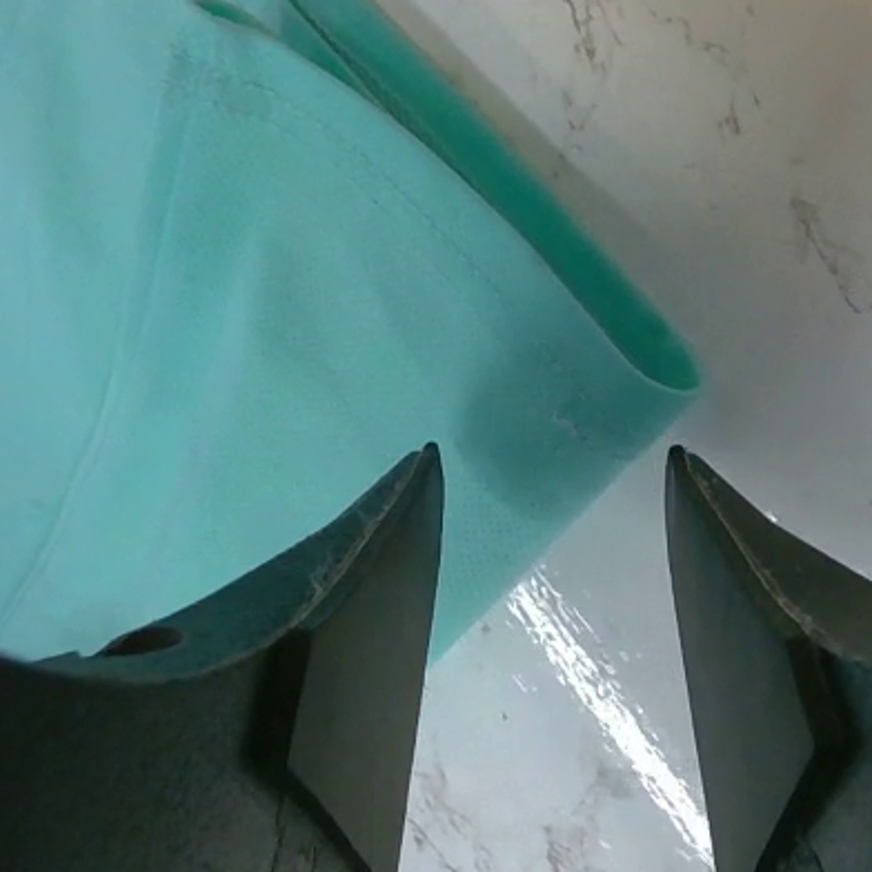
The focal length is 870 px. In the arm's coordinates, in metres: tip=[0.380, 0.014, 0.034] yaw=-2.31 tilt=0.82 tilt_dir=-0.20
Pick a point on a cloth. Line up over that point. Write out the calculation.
Cloth: at (199, 254)
Where the gripper would land: (588, 450)
Gap right in the picture ≈ -0.096 m
Gap up in the picture ≈ 0.034 m
Picture right, in the arm's axes = (cos(yaw), sin(yaw)) = (cos(-2.31), sin(-2.31)) = (-0.674, -0.739)
Picture up, in the arm's axes = (-sin(yaw), cos(yaw)) = (0.739, -0.674)
Move = gap right × picture right + gap up × picture up = -0.096 × (-0.674, -0.739) + 0.034 × (0.739, -0.674) = (0.090, 0.048) m
Goal = tip + move = (0.380, 0.014) + (0.090, 0.048) = (0.470, 0.062) m
Distance to move = √(0.090² + 0.048²) = 0.102 m
Already lined up (within 0.02 m)? 0.102 ≥ 0.02, so no
